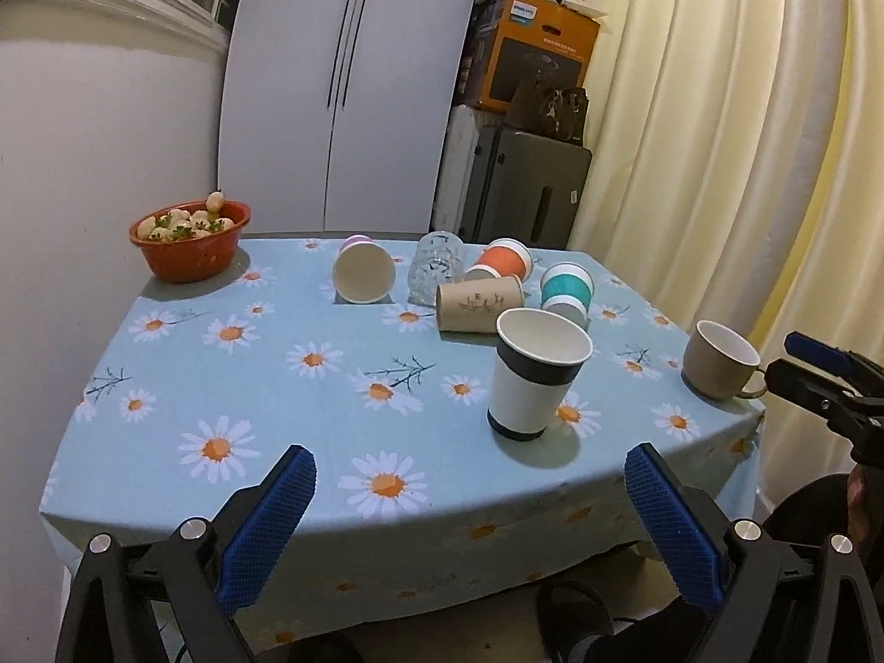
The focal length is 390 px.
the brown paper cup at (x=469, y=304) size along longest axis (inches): 3.6
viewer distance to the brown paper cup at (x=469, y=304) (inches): 16.0
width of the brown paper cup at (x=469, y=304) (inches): 2.3
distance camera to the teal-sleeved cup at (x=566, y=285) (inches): 18.2
